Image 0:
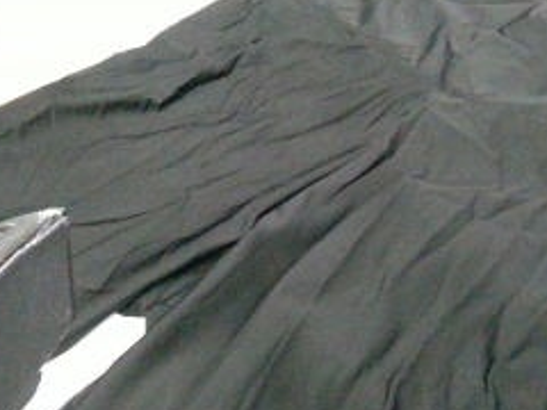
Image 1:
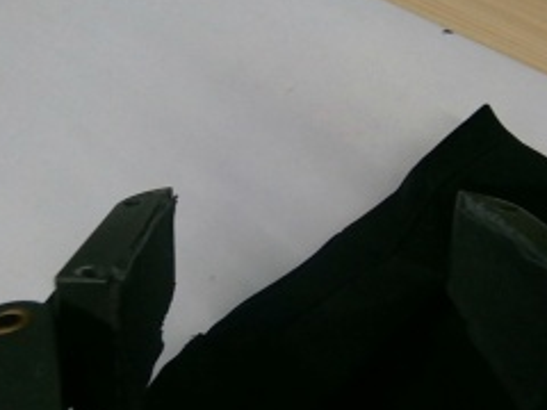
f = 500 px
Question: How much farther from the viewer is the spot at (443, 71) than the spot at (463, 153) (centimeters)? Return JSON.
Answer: {"result_cm": 3.6}

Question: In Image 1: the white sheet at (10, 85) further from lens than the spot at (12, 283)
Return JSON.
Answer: {"result": true}

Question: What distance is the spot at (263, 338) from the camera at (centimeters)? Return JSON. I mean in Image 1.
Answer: {"result_cm": 10.5}

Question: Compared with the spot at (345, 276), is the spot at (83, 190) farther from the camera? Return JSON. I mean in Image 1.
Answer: {"result": true}

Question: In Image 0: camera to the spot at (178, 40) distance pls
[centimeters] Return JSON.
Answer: {"result_cm": 34.0}

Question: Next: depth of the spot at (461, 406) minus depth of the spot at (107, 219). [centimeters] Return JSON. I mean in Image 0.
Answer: {"result_cm": -6.9}

